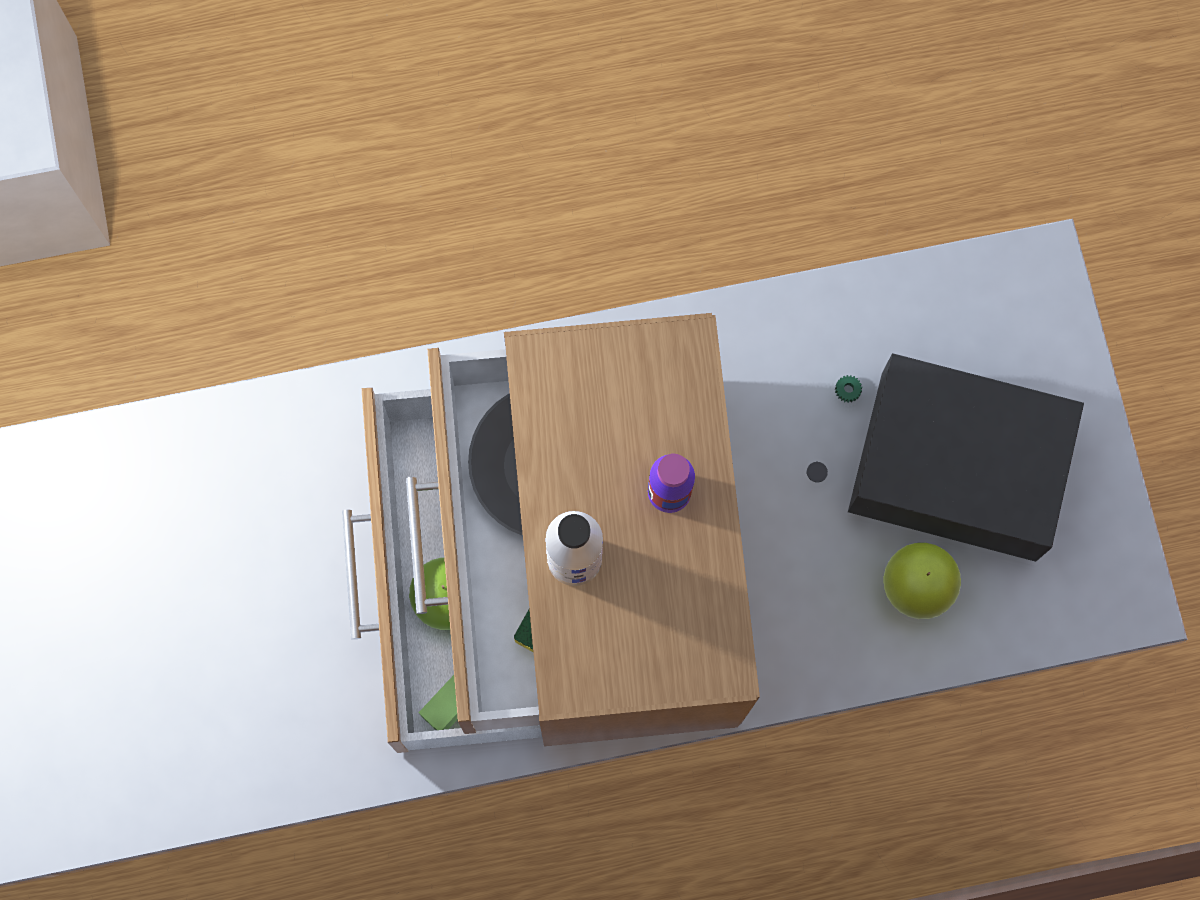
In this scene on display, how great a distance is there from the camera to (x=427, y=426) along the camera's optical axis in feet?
7.763

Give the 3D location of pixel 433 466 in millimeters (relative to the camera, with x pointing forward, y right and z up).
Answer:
(2356, -186, -18)

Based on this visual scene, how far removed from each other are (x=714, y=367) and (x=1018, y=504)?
1.289 feet

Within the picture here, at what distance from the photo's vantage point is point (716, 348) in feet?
6.994

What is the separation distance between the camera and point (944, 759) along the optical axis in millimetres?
3133

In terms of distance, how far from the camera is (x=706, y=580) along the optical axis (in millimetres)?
2076

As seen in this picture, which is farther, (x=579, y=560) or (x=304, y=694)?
(x=304, y=694)

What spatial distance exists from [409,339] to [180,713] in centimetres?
109.5

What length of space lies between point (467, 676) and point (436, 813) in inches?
42.49

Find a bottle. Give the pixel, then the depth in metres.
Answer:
[574, 548], 1.946 metres

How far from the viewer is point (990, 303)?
2.414 metres

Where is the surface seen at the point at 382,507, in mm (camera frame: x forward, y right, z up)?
(2241, -231, -61)

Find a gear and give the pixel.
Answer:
(845, 394)

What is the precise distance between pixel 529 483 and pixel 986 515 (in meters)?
0.518

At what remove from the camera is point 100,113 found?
336.1 cm

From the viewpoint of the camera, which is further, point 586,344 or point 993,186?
point 993,186

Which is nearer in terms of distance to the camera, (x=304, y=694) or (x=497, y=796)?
(x=304, y=694)

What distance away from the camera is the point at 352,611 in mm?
2254

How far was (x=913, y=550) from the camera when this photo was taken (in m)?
2.279
